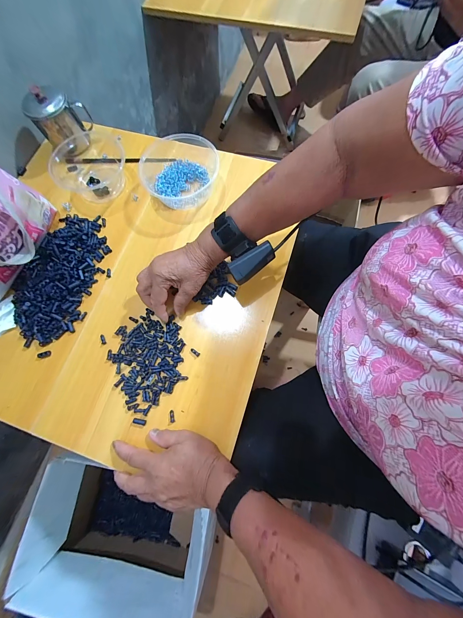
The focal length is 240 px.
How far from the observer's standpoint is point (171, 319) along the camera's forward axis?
1.328 feet

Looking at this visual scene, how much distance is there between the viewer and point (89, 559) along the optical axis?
0.603 m

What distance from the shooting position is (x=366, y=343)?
27.0cm

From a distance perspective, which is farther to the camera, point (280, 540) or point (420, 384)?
point (280, 540)

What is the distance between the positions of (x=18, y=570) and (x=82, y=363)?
50.4 cm

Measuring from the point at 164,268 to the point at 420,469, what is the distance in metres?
0.339

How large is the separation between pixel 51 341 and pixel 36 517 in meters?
0.478

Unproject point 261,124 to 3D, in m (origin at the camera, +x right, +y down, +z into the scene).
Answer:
(0.150, -0.895, 1.152)

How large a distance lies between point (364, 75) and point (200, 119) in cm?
70.1

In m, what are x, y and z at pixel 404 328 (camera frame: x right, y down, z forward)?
(0.164, 0.019, 0.223)

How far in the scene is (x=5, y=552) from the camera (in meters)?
0.798

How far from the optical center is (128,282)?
427 mm

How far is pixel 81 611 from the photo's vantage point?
0.502 metres

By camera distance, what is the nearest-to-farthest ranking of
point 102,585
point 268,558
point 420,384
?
point 420,384, point 268,558, point 102,585

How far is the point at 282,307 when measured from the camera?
90.3 centimetres

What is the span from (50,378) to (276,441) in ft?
1.234

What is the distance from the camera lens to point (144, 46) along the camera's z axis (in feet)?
2.303

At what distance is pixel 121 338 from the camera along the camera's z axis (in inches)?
15.83

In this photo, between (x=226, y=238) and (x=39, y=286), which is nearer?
(x=226, y=238)

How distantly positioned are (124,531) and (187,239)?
2.939 feet

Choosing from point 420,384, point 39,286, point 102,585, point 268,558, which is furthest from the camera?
point 102,585

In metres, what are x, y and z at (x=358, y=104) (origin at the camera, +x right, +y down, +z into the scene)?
(0.129, -0.208, 0.238)

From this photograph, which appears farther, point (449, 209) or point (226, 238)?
point (226, 238)
